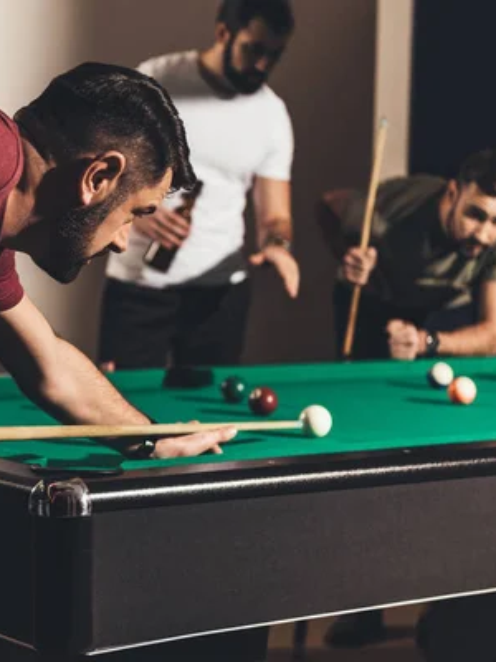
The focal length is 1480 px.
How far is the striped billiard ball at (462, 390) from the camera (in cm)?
269.3
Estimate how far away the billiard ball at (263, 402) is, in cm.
250.6
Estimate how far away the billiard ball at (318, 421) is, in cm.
221.3
